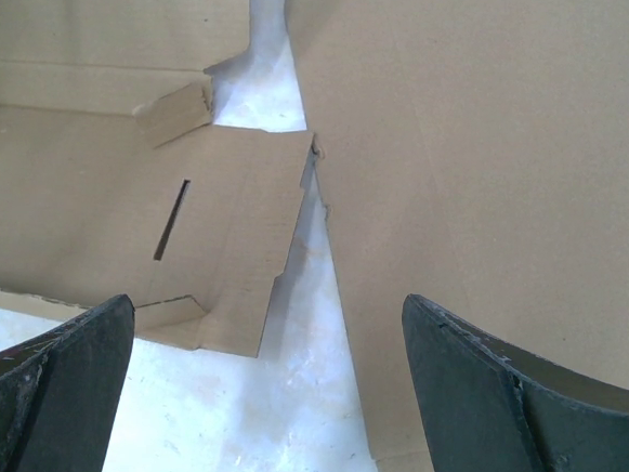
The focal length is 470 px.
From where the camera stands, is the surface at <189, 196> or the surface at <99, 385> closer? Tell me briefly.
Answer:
It looks like the surface at <99, 385> is nearer.
